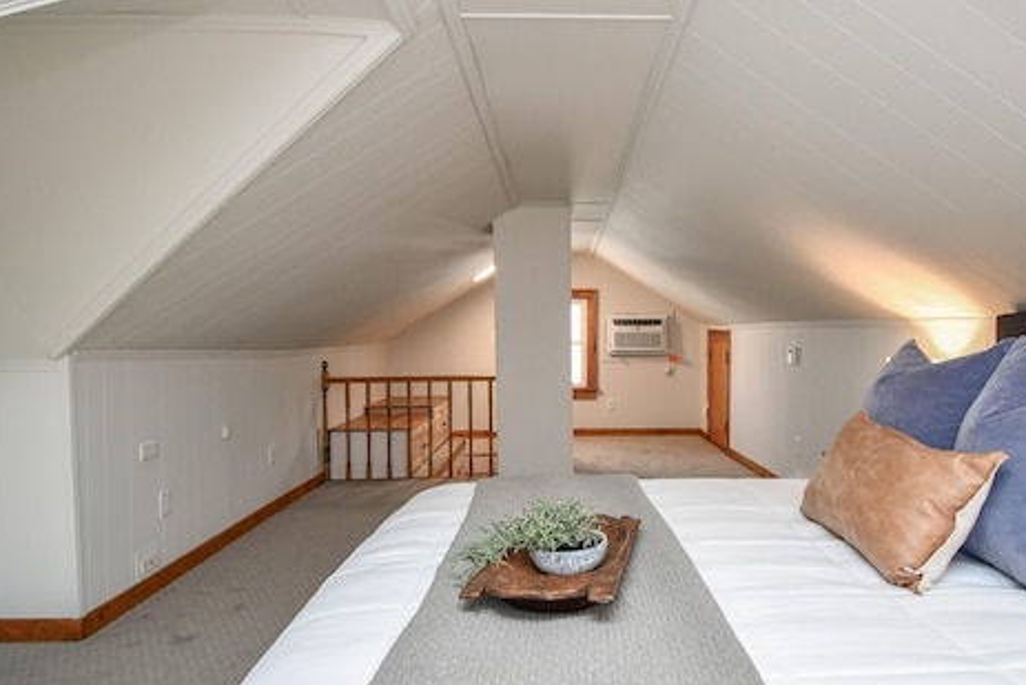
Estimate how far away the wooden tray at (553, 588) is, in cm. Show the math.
Edges: (459, 598), (640, 523)
True size ~ 37.2 cm
Size in pixels = sqrt((640 - 459)**2 + (598 - 523)**2) = 196 px
Focal length ~ 680 px
Distance = focal length * true size / size in pixels = 680 * 37.2 / 196 = 129.1 cm
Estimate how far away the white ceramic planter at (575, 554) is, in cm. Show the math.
Edges: (530, 561), (608, 537)
True size ~ 16.5 cm
Size in pixels = sqrt((608 - 530)**2 + (561 - 537)**2) = 82 px
Distance = focal length * true size / size in pixels = 680 * 16.5 / 82 = 136.8 cm
